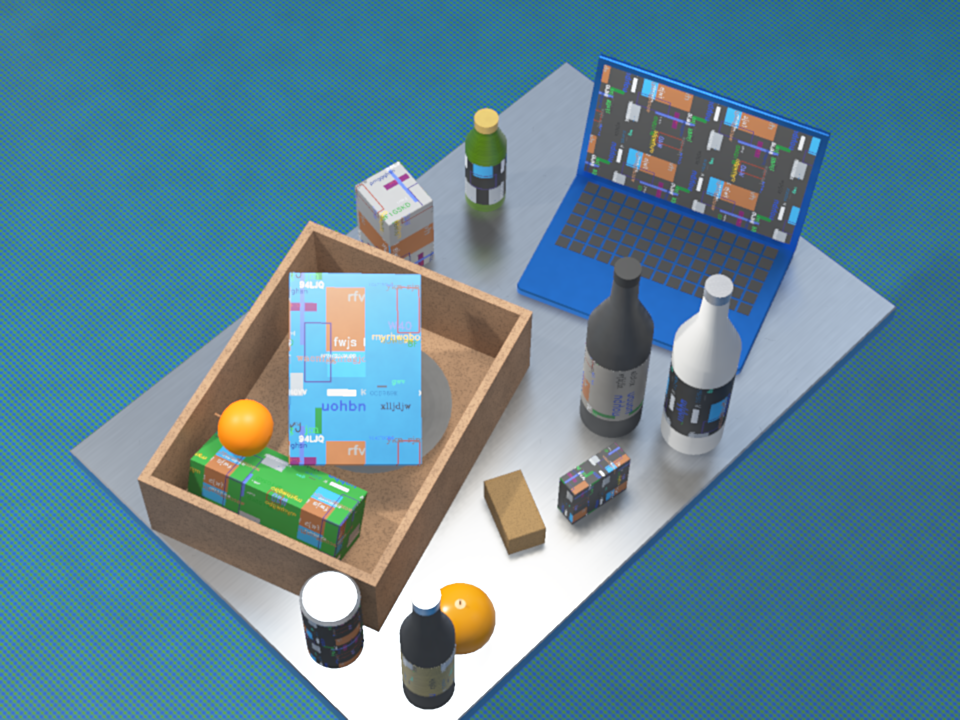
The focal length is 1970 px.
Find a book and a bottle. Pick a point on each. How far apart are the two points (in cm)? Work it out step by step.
Book: pixel (354, 369), depth ≈ 227.4 cm
Bottle: pixel (485, 163), depth ≈ 247.4 cm
Difference across the image ≈ 29.9 cm
Depth difference = 247.4 - 227.4 = 20.0 cm
Total distance = √(difference across the image² + depth difference²) = √(29.9² + 20.0²) = 36.0 cm
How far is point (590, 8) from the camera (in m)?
3.86
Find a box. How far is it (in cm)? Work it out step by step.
Position in the image: (514, 512)
Opposite edges: (499, 476), (529, 547)
Size in the image = √((529 - 499)² + (547 - 476)²) = 77 px
Physical size ≈ 9.0 cm
Depth = focal length × physical size / size in the image = 1970 × 9.0 / 77 = 230.3 cm
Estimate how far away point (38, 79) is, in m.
3.76
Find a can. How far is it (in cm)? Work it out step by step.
Position in the image: (332, 619)
Opposite edges: (303, 623), (361, 617)
Size in the image = √((361 - 303)² + (623 - 617)²) = 58 px
Physical size ≈ 6.2 cm
Depth = focal length × physical size / size in the image = 1970 × 6.2 / 58 = 210.6 cm
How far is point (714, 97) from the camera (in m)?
2.42
